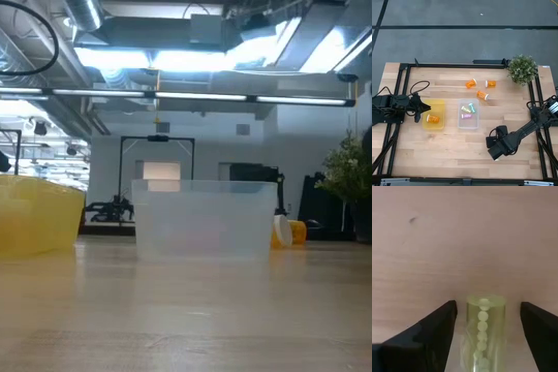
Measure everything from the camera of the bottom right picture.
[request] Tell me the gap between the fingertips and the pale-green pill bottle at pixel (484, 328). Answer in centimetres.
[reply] 1.3
